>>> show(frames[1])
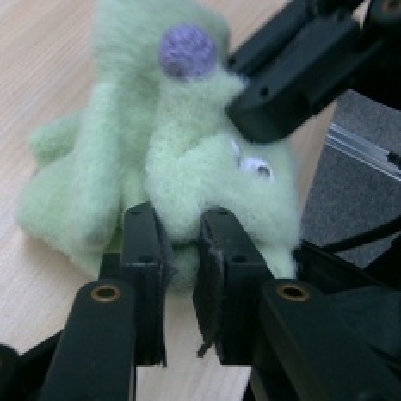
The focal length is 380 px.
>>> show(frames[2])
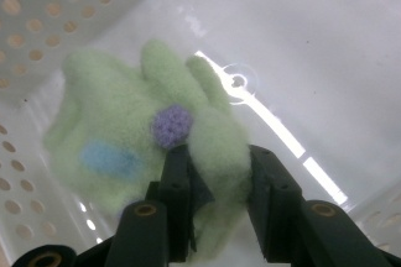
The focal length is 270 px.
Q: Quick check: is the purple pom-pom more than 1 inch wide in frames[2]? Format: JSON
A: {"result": false}
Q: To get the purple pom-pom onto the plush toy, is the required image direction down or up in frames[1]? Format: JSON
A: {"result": "down"}
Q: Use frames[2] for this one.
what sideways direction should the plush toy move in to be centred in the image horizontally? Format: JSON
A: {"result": "right"}
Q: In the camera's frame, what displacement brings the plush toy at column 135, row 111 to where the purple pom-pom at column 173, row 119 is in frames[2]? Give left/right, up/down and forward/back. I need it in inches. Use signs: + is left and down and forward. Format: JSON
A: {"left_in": -0.5, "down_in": 0.1, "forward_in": 0.0}
